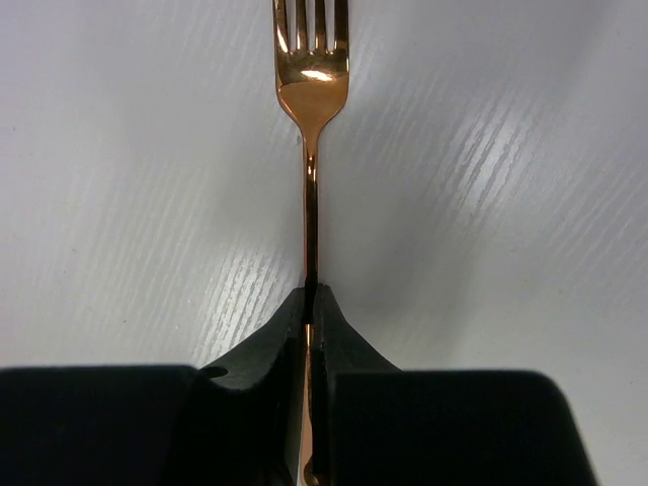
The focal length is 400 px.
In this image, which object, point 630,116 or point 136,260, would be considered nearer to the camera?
point 630,116

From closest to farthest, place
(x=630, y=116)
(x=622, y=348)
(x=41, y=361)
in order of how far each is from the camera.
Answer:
(x=630, y=116)
(x=622, y=348)
(x=41, y=361)

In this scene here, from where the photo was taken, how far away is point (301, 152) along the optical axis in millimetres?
134

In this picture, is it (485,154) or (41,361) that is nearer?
(485,154)

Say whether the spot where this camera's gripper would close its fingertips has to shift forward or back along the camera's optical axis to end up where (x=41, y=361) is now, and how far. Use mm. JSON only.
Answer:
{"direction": "forward", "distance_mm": 20}

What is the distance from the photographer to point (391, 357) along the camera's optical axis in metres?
0.154

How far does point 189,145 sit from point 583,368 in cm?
16.4

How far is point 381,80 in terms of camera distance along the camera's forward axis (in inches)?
4.95

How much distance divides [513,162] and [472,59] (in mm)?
35

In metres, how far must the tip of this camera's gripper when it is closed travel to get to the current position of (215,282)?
0.037

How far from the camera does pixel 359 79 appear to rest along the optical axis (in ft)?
0.414

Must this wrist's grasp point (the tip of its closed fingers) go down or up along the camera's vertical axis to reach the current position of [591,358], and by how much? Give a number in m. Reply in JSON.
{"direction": "down", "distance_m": 0.023}

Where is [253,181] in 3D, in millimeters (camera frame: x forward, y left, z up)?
(138, 25, 22)

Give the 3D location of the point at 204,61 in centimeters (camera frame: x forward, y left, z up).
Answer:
(12.8, 3.9, 6.0)

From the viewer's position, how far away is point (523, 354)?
148 mm

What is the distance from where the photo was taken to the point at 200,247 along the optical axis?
147 millimetres

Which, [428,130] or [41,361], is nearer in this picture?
[428,130]

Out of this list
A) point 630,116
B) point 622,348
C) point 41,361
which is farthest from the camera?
point 41,361

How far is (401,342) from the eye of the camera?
0.151m

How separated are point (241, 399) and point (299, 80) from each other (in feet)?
0.341

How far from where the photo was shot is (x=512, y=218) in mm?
134

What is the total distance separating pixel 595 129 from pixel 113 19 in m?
0.157

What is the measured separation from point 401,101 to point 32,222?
14.2 cm

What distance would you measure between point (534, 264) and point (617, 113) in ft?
0.174

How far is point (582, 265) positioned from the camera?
137mm

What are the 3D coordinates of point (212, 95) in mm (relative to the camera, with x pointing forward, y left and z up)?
(131, 37, 49)

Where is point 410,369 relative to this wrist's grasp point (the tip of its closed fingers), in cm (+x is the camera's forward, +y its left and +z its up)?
(0.9, -3.9, -3.0)
